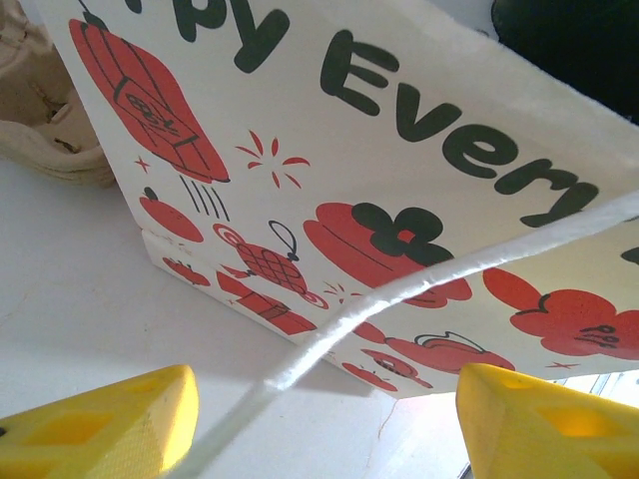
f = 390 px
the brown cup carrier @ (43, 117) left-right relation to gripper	Left.
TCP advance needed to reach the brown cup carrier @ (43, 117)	22.5 cm.
